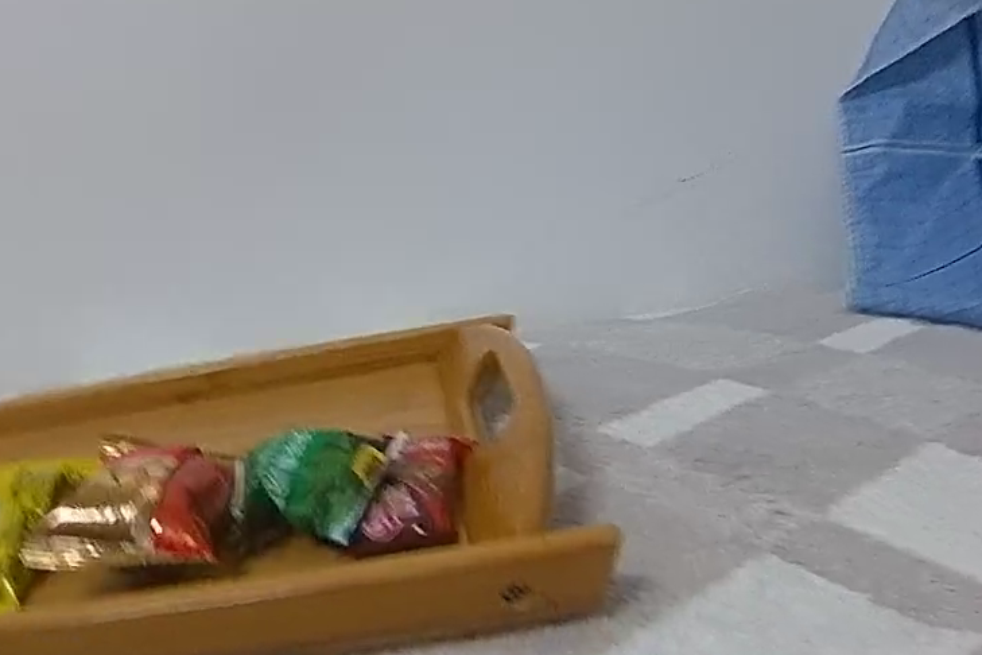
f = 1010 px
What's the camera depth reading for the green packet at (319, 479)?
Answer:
32.7 cm
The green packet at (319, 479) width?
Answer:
4.2 cm
